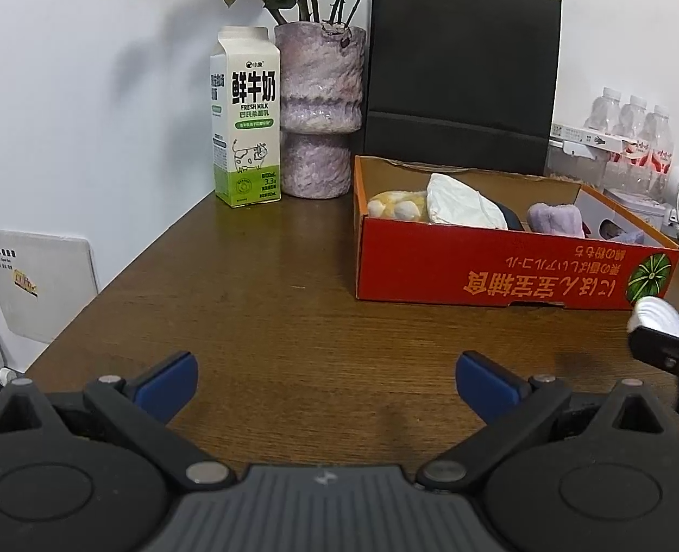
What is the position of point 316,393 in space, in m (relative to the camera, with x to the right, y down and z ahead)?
(-0.014, 0.071, 0.236)

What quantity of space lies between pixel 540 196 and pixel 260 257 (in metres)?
0.386

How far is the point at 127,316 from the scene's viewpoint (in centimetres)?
28.6

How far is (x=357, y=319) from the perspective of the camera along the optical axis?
309 millimetres

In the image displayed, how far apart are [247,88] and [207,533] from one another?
0.491 m

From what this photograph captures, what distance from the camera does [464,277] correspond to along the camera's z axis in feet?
1.031

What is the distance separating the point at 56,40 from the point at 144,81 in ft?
0.828

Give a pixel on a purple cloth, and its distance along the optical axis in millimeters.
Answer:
(554, 219), 348 millimeters

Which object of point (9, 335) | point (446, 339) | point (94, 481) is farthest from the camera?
point (9, 335)

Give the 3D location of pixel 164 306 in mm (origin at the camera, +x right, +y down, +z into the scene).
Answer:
(-140, 26, 303)

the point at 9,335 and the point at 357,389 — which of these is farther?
the point at 9,335

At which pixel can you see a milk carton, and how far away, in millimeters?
(248,118), 466 millimeters

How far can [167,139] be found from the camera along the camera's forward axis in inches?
25.42

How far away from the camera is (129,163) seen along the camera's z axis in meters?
0.671

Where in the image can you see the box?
[508,273]

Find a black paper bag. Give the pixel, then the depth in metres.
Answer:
(463, 72), 0.463 metres

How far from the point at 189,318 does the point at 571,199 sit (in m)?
0.515

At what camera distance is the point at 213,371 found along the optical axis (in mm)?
245

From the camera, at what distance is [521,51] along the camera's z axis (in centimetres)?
43.5

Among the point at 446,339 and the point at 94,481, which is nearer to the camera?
the point at 94,481

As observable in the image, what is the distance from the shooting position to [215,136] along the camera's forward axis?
499 millimetres

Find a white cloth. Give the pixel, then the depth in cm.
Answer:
(463, 207), 32.9 cm
